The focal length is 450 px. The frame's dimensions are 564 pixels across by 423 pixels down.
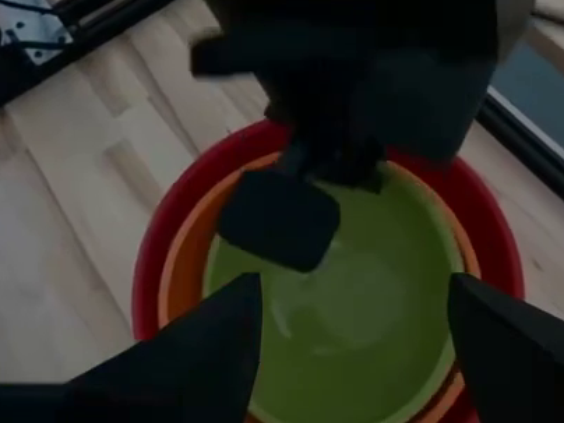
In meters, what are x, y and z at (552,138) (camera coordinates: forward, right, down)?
(0.411, 0.256, -0.069)

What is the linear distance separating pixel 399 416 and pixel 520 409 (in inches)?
9.07

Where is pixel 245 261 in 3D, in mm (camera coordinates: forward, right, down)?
(355, -28, 39)

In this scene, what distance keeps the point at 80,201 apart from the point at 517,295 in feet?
1.359

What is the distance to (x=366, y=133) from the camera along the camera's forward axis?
223mm

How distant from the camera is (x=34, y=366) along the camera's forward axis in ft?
1.371

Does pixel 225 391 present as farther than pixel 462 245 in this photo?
No

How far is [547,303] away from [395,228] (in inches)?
6.25

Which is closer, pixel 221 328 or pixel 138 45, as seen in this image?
pixel 221 328

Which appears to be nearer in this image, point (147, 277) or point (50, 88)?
point (147, 277)

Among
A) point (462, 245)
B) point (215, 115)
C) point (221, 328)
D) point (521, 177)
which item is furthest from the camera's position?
point (215, 115)

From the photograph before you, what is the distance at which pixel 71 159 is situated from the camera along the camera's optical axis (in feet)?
1.646

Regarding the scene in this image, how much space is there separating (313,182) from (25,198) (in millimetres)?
380

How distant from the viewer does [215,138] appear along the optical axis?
1.583 ft

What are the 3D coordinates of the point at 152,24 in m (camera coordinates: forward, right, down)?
(0.562, -0.157, -0.229)

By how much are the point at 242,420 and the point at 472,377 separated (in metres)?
0.047

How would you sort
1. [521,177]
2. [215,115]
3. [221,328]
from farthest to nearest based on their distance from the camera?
1. [215,115]
2. [521,177]
3. [221,328]

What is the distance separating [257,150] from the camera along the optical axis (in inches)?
13.82

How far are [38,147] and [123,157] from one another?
105 mm

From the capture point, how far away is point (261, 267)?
1.182 feet

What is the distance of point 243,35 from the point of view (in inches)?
7.16

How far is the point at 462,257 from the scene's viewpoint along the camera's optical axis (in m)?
0.309

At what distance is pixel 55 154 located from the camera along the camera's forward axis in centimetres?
50.8
